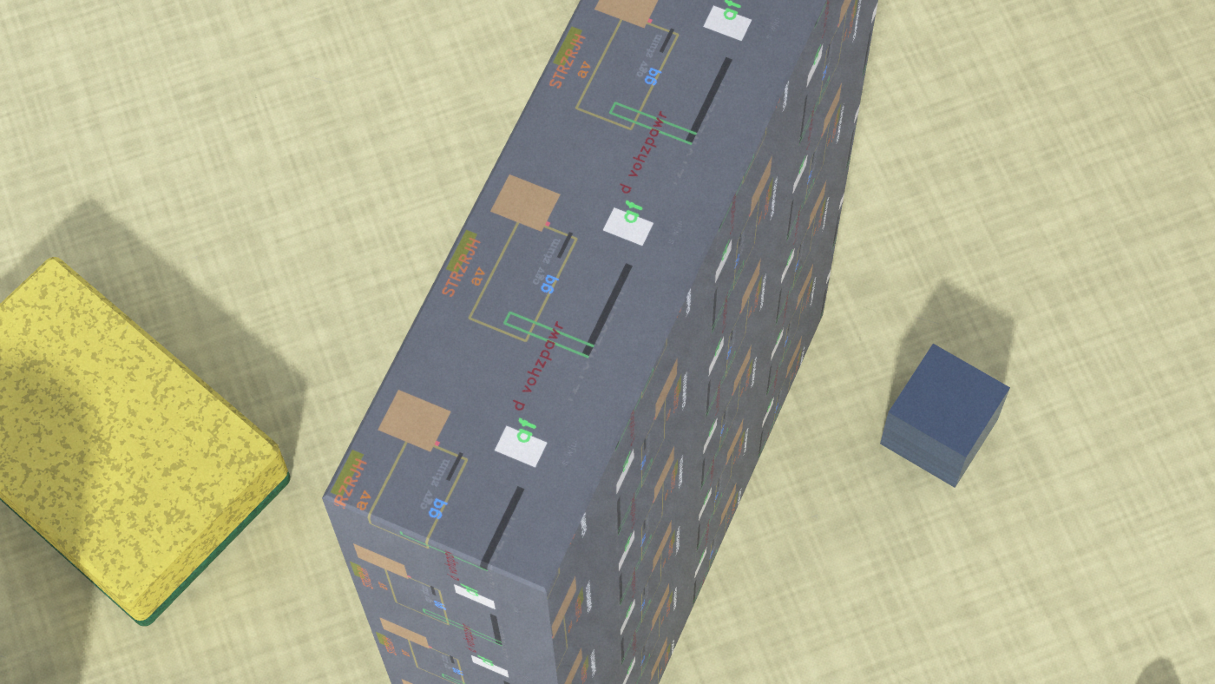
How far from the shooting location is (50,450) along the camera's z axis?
786 mm

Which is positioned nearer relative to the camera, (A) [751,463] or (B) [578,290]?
(B) [578,290]

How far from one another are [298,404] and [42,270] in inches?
3.91

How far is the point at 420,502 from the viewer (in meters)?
0.499

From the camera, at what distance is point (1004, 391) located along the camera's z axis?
790 mm

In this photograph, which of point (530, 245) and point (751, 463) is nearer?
point (530, 245)

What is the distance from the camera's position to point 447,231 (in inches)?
33.48

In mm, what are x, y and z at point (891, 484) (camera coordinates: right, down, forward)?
(98, 49, 809)

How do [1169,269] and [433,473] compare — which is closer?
[433,473]

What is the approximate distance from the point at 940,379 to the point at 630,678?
16.7 cm

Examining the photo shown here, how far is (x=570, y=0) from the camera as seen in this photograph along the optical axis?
88.8 cm

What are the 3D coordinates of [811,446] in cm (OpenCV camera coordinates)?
(7.1, 3.6, 81.5)

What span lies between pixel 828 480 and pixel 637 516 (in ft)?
0.798

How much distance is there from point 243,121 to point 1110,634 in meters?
0.363

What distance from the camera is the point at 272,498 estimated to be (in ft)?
2.653

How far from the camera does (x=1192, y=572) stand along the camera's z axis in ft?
2.610

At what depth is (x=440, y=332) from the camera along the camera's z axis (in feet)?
1.687
